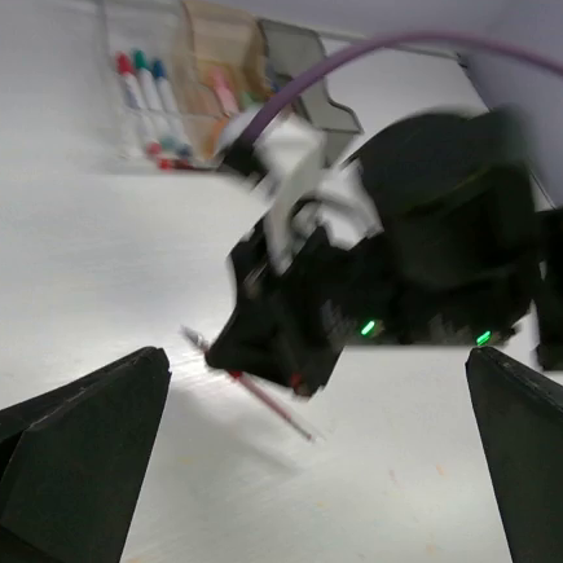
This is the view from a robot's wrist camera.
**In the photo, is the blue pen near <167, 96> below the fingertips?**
No.

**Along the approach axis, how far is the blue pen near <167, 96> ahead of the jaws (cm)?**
It's 39.1 centimeters.

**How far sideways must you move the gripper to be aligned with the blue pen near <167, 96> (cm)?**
That's 16.0 centimeters to the left.

